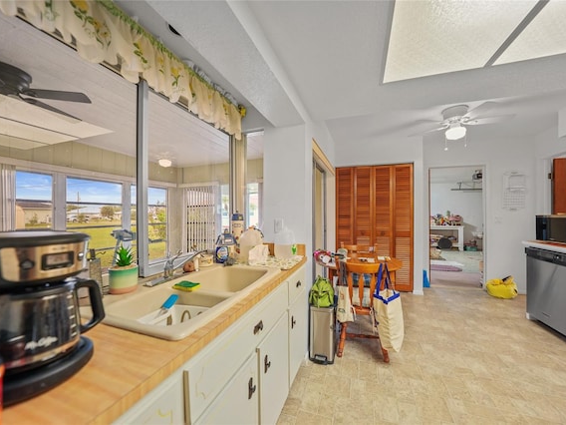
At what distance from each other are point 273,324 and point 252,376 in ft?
0.95

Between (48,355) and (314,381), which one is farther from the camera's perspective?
(314,381)

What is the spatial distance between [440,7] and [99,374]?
6.03ft

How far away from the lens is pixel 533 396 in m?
1.60

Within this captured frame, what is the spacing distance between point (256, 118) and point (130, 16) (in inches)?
44.8

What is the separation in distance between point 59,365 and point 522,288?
17.3ft

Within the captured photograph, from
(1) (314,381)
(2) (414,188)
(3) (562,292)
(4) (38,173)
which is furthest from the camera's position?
(2) (414,188)

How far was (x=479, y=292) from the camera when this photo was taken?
3.65 meters

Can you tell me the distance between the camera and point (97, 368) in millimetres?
610

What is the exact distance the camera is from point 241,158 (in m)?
2.30

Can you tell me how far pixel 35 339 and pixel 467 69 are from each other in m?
2.28

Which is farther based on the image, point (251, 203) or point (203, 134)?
point (251, 203)

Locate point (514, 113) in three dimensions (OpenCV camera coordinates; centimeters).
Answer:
(271, -116, 274)

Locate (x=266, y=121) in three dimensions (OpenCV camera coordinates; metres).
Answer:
(-0.15, -0.83, 2.19)

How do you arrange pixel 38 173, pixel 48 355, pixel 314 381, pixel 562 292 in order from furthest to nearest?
1. pixel 562 292
2. pixel 314 381
3. pixel 38 173
4. pixel 48 355

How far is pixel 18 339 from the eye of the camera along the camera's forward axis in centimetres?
50

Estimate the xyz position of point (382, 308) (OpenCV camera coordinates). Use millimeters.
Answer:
(835, 805, 1994)

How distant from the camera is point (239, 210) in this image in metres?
2.29

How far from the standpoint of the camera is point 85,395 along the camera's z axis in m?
0.52

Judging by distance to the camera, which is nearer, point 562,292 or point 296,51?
point 296,51

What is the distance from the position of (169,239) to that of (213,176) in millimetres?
1018

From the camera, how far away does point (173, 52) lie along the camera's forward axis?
1505 millimetres

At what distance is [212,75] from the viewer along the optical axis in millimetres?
1758
